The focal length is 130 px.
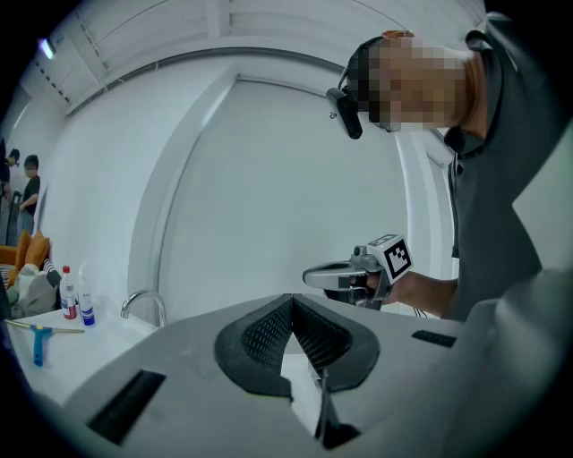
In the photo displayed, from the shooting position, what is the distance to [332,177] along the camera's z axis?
729mm

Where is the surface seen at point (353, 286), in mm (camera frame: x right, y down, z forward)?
(100, 90, 189)

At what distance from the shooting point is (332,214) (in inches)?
27.31

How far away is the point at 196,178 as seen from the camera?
59.9 centimetres

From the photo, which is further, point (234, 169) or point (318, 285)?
point (234, 169)

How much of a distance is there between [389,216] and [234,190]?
957 millimetres

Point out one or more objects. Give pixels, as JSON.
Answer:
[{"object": "red label", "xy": [70, 295]}, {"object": "chrome tap", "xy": [130, 299]}, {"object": "white sink counter", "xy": [54, 352]}]

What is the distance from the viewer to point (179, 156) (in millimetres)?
541

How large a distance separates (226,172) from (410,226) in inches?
49.97

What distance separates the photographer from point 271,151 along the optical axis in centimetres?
69.0

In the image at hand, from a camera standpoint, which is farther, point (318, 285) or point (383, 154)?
point (383, 154)

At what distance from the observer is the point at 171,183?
21.24 inches

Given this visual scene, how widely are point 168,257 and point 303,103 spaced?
4.328 ft

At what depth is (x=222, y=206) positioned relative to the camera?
23.83 inches

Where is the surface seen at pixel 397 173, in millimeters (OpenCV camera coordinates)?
(863, -444, 859)

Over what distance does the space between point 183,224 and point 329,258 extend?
74.0 cm

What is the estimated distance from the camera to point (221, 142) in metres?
0.650

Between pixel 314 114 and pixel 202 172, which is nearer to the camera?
pixel 202 172
